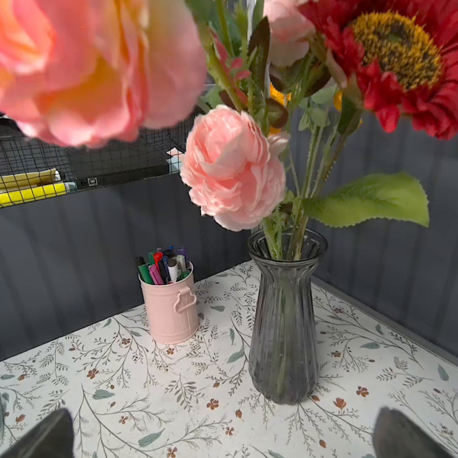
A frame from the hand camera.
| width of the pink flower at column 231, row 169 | 7.0 centimetres |
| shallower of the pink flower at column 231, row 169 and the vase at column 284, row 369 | the pink flower |
